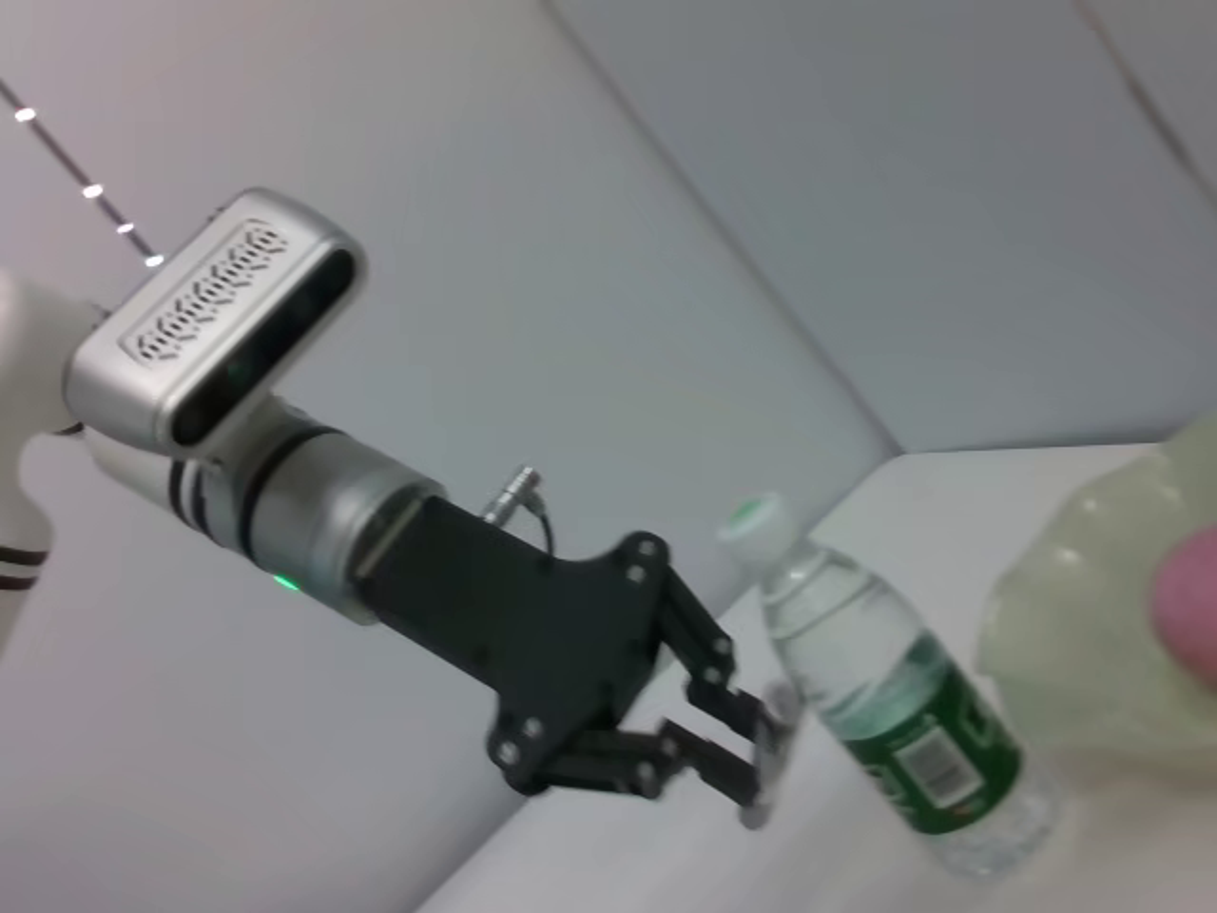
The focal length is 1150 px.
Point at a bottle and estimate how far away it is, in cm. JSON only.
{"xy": [860, 655], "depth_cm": 45.5}
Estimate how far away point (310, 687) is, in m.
0.846
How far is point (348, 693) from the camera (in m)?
0.855
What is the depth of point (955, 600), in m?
0.690
